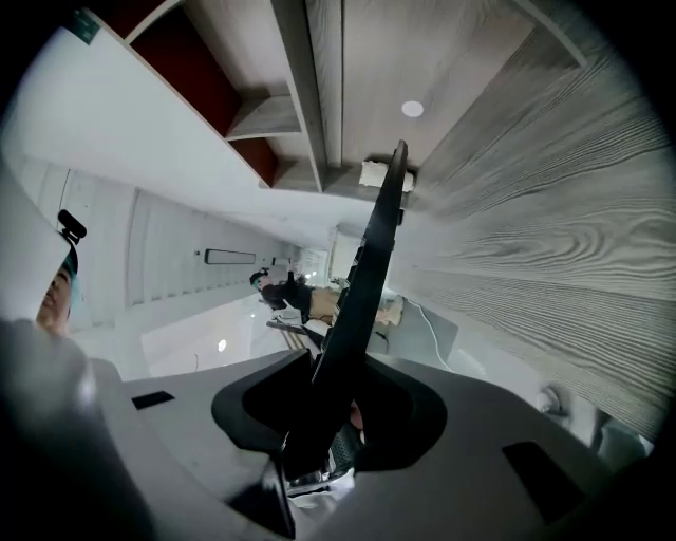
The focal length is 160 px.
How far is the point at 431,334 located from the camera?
864 mm

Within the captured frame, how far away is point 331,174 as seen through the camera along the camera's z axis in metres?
0.577

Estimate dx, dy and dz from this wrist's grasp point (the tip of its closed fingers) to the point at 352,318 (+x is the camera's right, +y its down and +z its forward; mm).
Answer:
(18, -20, -4)

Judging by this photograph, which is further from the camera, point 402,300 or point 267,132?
point 402,300

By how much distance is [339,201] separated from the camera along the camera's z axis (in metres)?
0.981

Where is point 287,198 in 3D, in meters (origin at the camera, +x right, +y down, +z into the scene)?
(-0.337, -0.509, 1.061)

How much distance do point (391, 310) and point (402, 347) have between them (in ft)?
1.233

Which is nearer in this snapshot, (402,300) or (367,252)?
(367,252)

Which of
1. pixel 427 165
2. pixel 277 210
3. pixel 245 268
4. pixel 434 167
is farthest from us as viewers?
pixel 245 268

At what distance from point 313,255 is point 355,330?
5.246 meters

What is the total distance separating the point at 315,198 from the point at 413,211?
2.279 ft

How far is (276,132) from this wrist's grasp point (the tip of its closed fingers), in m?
0.402

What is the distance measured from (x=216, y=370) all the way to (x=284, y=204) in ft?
4.341

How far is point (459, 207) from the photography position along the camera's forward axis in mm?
263

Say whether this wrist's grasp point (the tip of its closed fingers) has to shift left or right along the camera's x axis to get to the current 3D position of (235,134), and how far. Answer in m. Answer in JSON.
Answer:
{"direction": "left", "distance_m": 0.229}

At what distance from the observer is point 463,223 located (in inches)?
9.97

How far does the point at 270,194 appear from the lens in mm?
1029

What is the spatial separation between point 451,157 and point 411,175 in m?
0.215

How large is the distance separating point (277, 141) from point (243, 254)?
2351 mm

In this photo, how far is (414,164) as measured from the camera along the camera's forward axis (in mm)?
462

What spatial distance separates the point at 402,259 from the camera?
545 millimetres

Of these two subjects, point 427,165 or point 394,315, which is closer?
point 427,165

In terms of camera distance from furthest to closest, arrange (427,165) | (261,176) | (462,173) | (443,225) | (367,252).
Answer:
(261,176) > (427,165) > (443,225) > (462,173) > (367,252)

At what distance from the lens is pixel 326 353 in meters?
0.095

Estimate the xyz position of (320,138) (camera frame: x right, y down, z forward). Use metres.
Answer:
(-0.040, -0.366, 0.374)

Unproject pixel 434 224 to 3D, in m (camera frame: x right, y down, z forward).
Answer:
(0.255, -0.115, 0.362)

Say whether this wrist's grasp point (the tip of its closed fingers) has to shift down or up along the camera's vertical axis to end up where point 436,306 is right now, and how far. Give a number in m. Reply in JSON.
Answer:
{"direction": "down", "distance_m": 0.029}
